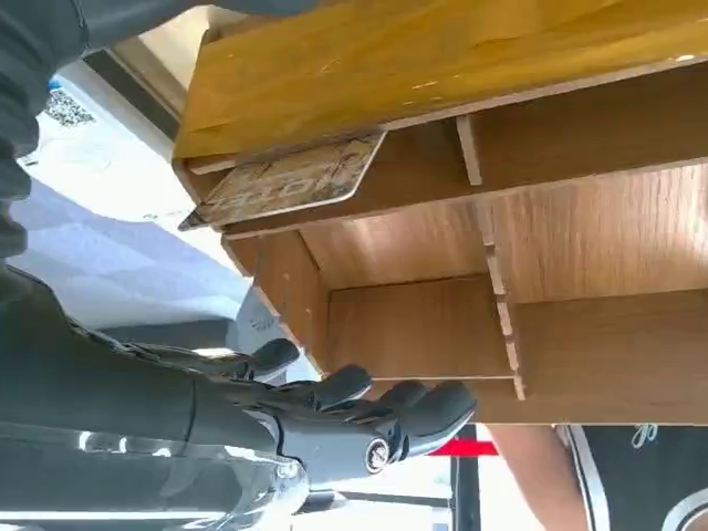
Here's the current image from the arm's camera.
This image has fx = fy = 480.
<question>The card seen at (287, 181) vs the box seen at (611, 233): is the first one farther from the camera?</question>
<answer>Nope.</answer>
